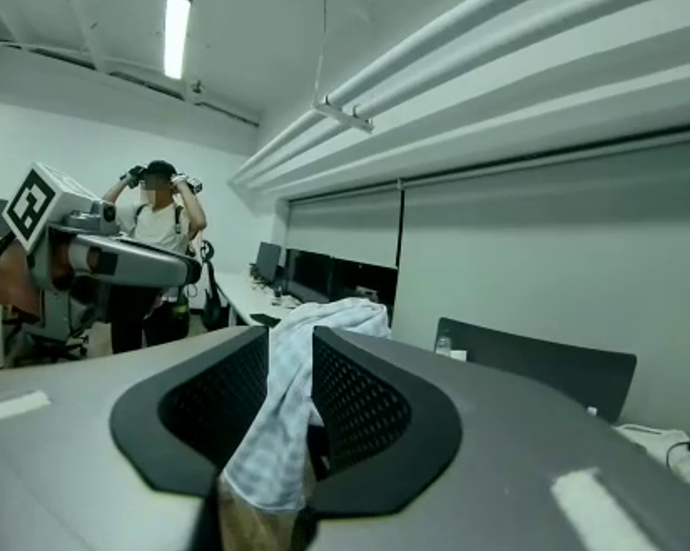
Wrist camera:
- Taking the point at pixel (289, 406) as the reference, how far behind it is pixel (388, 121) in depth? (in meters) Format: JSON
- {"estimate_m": 1.11}
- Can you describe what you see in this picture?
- A light checked cloth is between two black gripper fingers in a room with desks and monitors, while a person in a white top stands in the background with both hands raised to their head.
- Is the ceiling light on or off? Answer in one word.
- On
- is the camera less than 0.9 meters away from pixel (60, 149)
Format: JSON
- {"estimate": false}
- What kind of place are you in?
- An office-like room
